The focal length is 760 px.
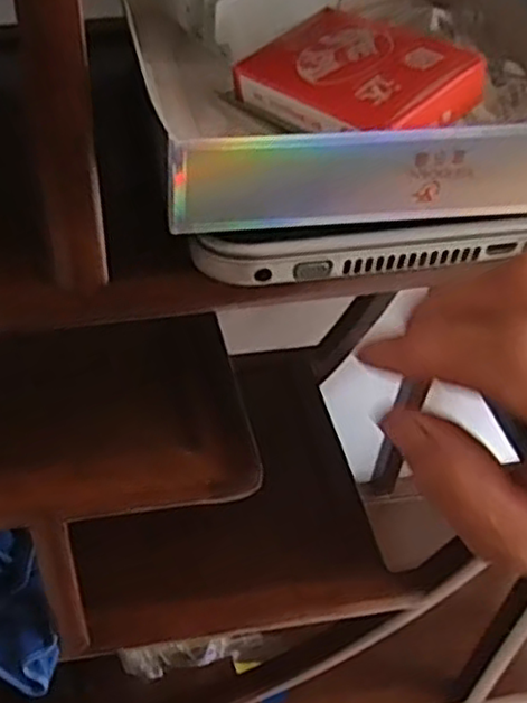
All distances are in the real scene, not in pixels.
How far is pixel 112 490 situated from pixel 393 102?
0.958ft

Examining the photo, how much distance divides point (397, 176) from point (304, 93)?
9.2cm

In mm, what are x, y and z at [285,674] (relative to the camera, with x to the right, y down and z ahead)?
(26, 396, 891)

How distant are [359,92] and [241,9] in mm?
130

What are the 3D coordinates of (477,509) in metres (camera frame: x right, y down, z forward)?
(0.062, 0.048, 0.228)

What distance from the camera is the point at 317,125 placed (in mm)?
406

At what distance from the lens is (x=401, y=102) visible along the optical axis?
0.388 metres

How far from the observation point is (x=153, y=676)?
2.802 ft

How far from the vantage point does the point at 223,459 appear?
51.7 centimetres

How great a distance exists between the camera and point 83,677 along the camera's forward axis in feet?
2.755

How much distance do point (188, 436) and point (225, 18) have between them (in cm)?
26.5

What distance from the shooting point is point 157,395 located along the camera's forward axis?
521mm

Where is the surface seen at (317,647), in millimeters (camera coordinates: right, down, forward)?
(64, 363, 898)

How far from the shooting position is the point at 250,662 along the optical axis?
0.912 m

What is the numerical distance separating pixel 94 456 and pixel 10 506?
0.065 metres

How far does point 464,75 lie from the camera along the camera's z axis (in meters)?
0.395

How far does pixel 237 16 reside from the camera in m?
0.481
